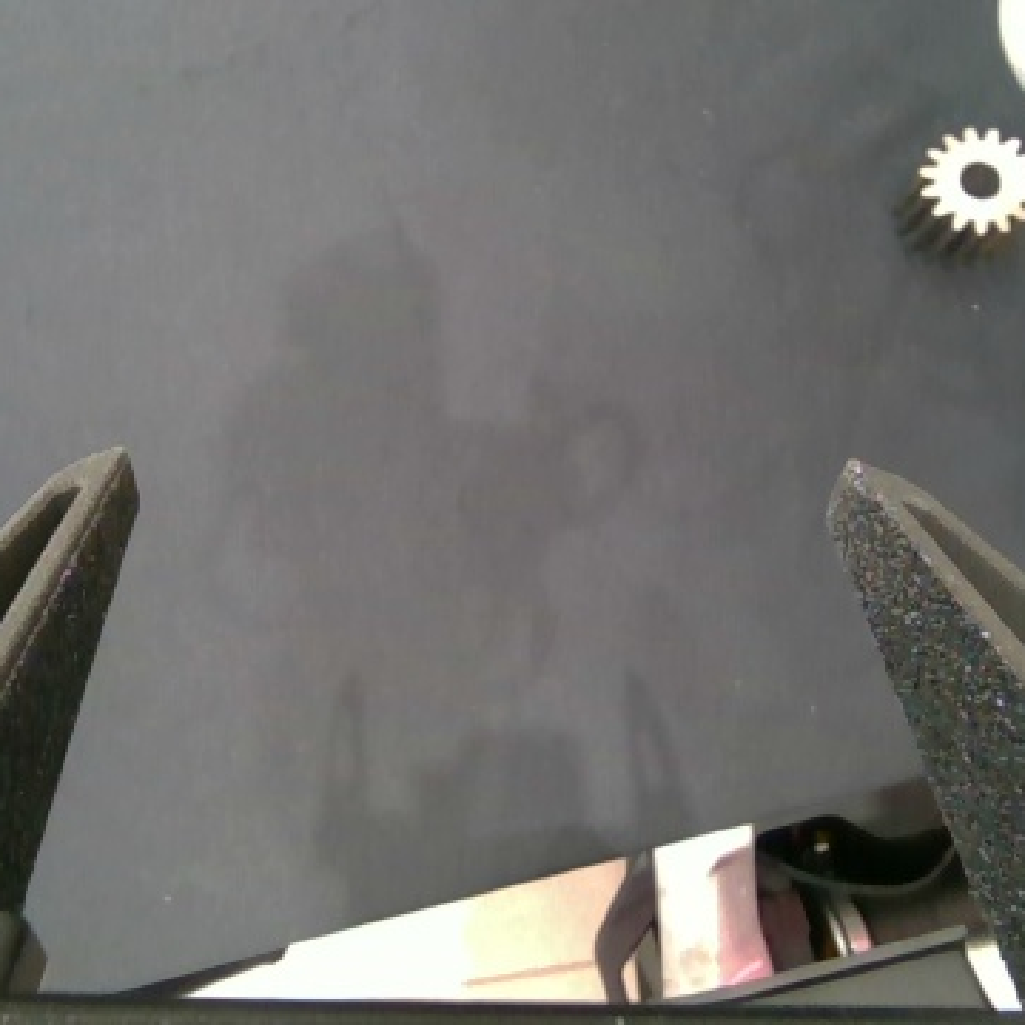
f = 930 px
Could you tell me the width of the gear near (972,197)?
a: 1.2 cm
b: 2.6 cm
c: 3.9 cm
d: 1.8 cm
c

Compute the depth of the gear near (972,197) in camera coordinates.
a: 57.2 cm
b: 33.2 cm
b

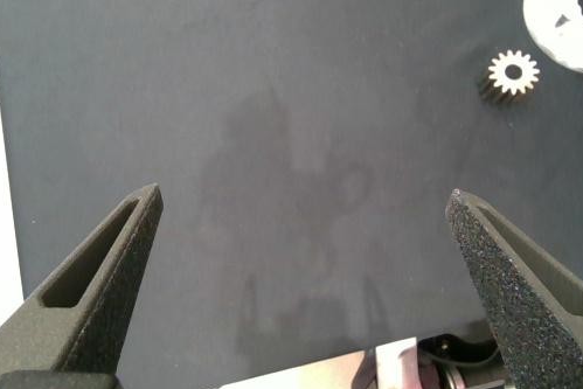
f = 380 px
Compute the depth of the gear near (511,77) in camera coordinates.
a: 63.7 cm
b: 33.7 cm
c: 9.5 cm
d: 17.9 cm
b

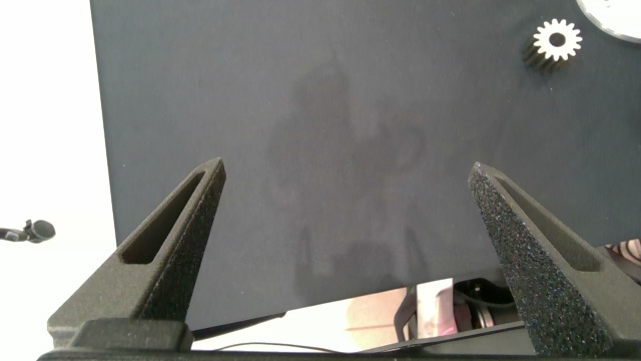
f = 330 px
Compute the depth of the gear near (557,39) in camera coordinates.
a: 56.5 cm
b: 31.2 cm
b

